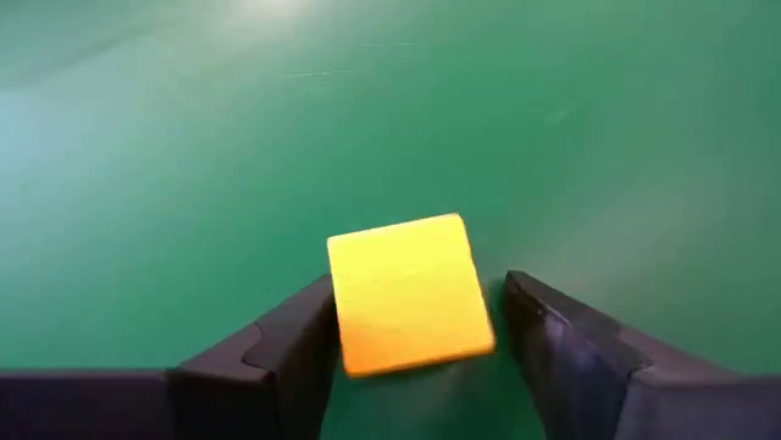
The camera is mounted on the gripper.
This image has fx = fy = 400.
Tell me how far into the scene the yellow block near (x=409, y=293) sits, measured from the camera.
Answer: About 7.9 centimetres.
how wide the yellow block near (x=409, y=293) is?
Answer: About 2.9 centimetres.
